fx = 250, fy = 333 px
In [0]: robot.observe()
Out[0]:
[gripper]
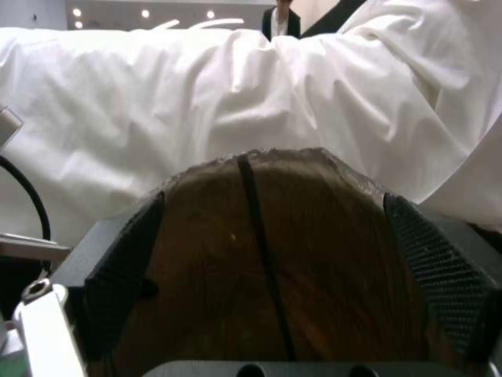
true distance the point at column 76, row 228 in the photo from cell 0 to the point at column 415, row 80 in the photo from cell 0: 466 mm
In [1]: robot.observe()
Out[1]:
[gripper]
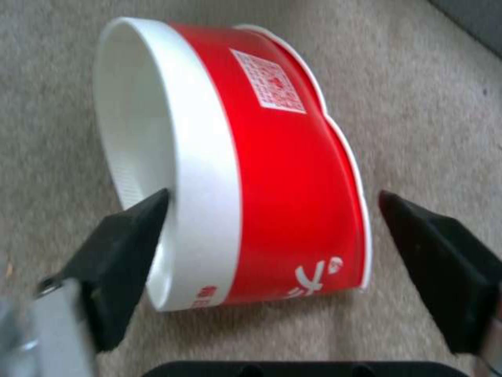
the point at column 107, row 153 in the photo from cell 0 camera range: 318 mm
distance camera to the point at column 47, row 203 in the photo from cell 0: 313 mm
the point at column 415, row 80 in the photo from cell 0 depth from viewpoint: 338 mm
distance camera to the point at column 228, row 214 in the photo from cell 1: 111 mm
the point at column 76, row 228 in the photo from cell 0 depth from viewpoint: 320 mm
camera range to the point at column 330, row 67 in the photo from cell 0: 350 mm
